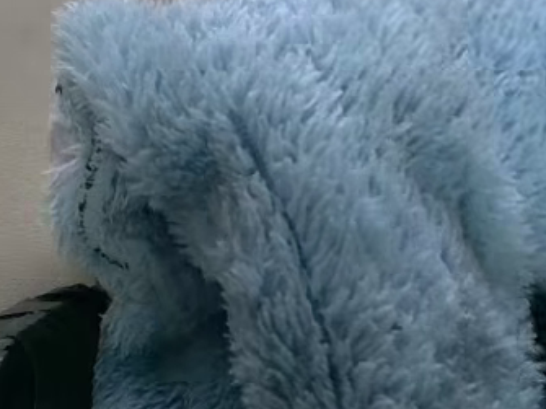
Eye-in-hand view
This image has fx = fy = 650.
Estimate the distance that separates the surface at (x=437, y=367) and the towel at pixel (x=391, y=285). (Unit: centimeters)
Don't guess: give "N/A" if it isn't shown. approximately 1.0 centimeters
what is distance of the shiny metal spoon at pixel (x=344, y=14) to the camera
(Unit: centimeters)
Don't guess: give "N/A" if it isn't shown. N/A
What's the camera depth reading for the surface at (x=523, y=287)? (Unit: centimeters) approximately 8.9 centimeters
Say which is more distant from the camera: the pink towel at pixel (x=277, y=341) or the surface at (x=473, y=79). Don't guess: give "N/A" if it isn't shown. N/A
